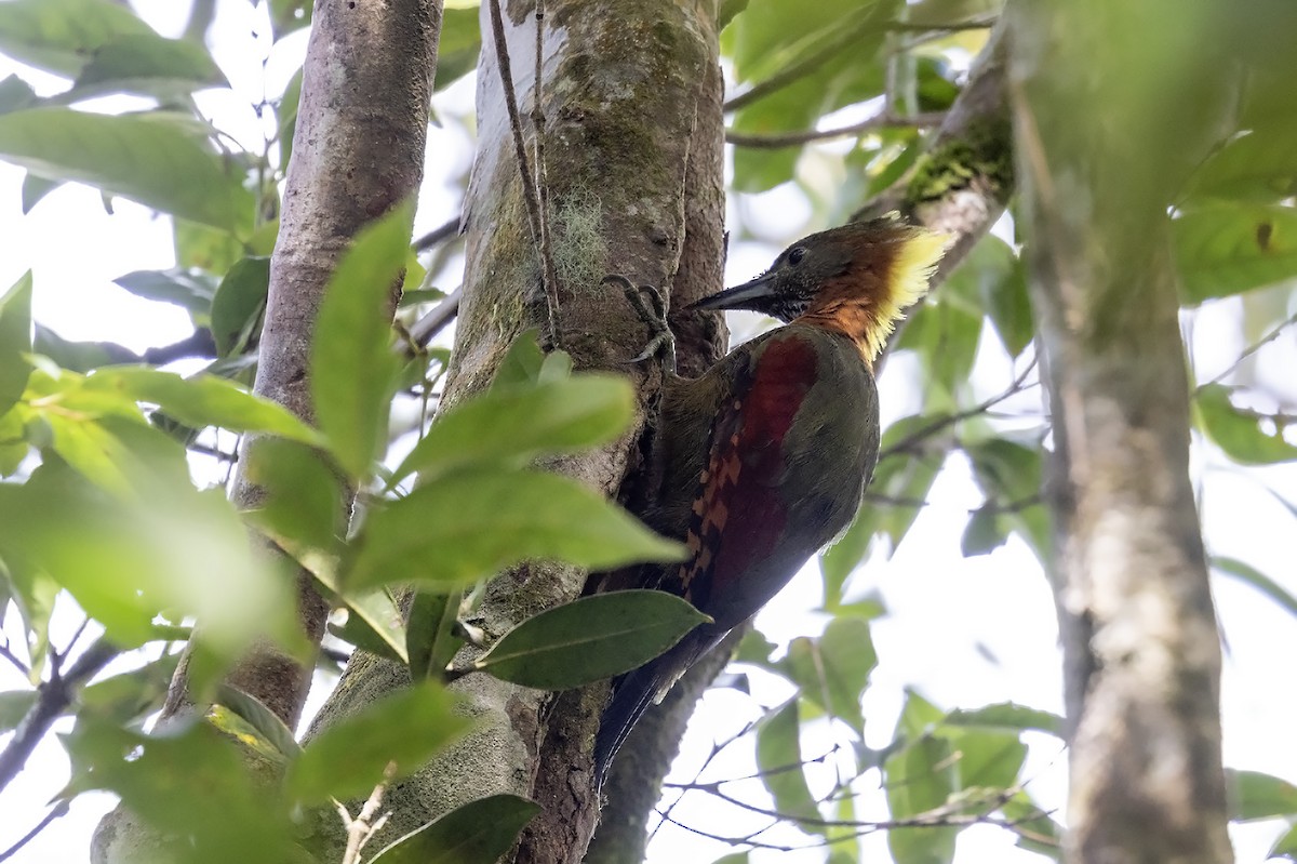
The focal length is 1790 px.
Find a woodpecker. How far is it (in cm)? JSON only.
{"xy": [770, 437], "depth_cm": 62.3}
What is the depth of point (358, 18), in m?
0.515
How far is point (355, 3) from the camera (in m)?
0.517
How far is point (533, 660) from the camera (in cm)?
38.6
